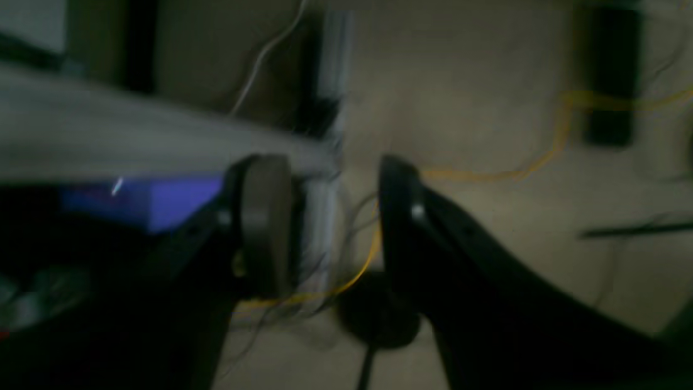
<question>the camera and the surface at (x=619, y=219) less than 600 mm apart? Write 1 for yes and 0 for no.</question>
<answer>1</answer>
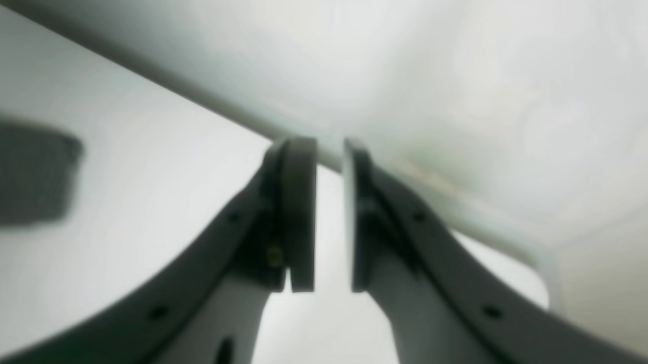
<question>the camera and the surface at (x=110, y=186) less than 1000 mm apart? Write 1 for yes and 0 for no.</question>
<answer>1</answer>
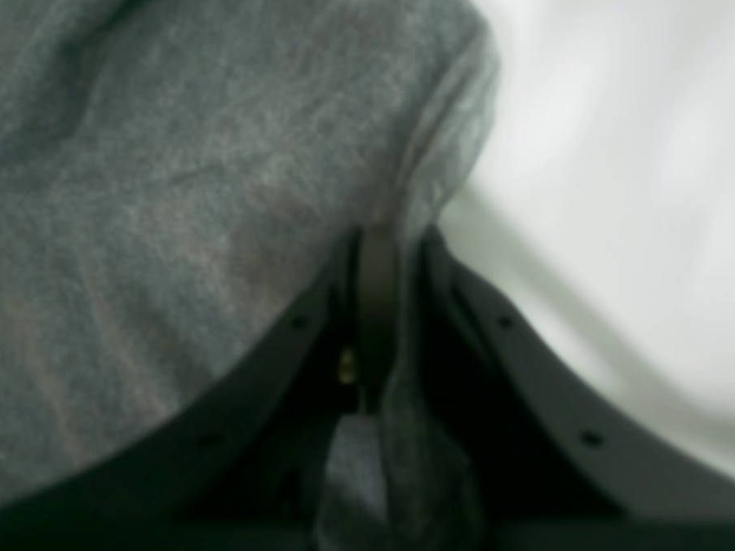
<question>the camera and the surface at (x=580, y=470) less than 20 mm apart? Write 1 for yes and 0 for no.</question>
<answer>0</answer>
